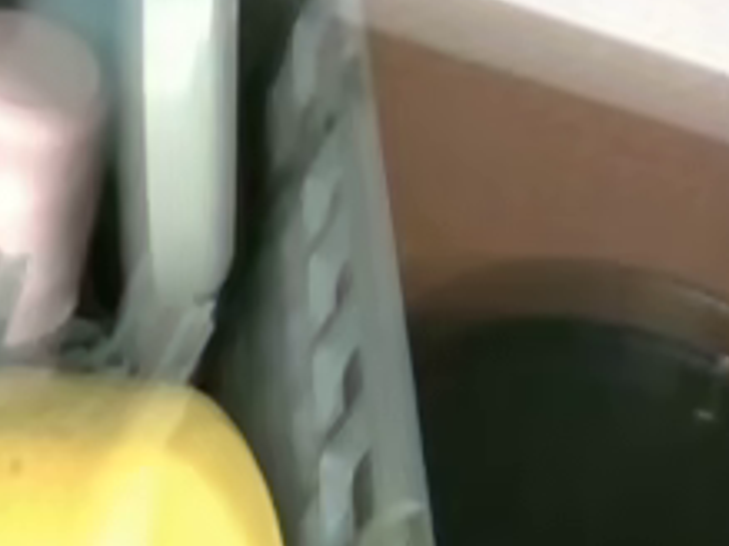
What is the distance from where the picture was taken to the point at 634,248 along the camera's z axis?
0.59 m

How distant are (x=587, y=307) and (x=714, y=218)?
0.474 ft

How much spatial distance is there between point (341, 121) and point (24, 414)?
0.636 feet

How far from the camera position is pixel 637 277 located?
0.57 m

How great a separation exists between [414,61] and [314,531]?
367 mm

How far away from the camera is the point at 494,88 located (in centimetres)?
63.8

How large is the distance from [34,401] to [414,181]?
33.4 cm

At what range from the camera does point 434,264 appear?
50.9 centimetres

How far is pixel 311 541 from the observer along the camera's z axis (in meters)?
0.31

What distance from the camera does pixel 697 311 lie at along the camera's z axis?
572mm

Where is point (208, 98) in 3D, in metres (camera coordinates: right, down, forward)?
(-0.042, -0.046, 0.288)

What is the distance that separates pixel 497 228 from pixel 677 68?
259 mm

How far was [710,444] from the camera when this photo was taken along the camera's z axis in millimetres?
508

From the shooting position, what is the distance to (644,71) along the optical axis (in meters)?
0.73

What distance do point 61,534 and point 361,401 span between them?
0.12m

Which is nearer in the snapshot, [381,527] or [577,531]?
[381,527]

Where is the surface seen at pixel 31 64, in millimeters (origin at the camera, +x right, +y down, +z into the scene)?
(-96, -61, 307)

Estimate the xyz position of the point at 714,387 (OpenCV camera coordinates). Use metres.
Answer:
(0.151, 0.054, 0.536)

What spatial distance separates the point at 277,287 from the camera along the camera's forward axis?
0.39 metres
